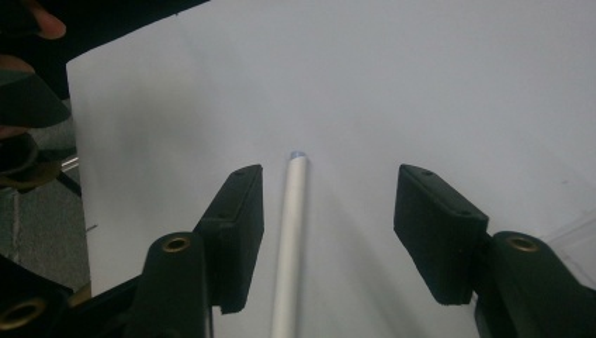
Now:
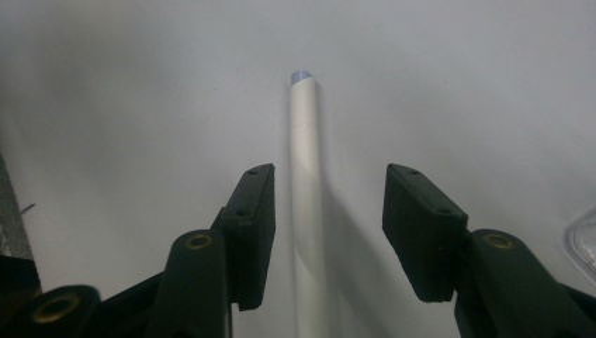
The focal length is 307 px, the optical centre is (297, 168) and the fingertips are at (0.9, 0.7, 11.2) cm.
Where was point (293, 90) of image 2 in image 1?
[290, 163]
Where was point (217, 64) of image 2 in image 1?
[240, 139]
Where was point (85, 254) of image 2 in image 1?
[127, 267]
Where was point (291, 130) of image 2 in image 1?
[286, 191]
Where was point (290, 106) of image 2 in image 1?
[287, 174]
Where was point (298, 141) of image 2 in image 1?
[290, 198]
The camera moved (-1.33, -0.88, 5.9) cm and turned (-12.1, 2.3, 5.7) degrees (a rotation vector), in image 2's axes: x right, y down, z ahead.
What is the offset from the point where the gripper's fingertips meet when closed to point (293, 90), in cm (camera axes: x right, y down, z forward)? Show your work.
In image 1: (290, 163)
Lens distortion: small
Corrected for the turn = (290, 163) rotated by (12.1, -2.3, -5.7) degrees = (274, 98)
Shift in x = 274 − 293 = -19 px
Pixels from centre = 274 − 297 = -23 px
Depth = (focal length × move right − pixels from centre × move ahead) / shift = (307 × (-1.33) − (-23) × 5.9) / (-19) = (-408.31 − (-135.7)) / (-19) = -272.61 / (-19) = 14.3 cm
Right of the camera = (x − centre x) × depth / focal length = (293 − 297) × 14.3 / 307 = -0.2 cm
Down from the camera = (y − centre y) × depth / focal length = (90 − 168) × 14.3 / 307 = -3.6 cm
From the fingertips = (right, down, depth) − fingertips = (-0.2, -3.6, 14.3) − (0.9, 0.7, 11.2) = (-1.1, -4.3, 3.1) cm
Is that point where the fingertips would close? no
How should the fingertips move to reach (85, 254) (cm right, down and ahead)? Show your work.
In image 1: (127, 267)
Lens distortion: small
Corrected for the turn = (127, 267) rotated by (12.1, -2.3, -5.7) degrees = (127, 217)
Shift in x = 127 − 85 = 42 px
Pixels from centre = 127 − 297 = -170 px
Depth = (focal length × move right − pixels from centre × move ahead) / shift = (307 × (-1.33) − (-170) × 5.9) / 42 = (-408.31 − (-1003)) / 42 = 594.69 / 42 = 14.2 cm
Right of the camera ≈ -10.0 cm
Down from the camera ≈ 4.0 cm
From the fingertips = (right, down, depth) − fingertips = (-10.0, 4.0, 14.2) − (0.9, 0.7, 11.2) = (-10.9, 3.3, 3.0) cm
Is that point where the fingertips would close? no
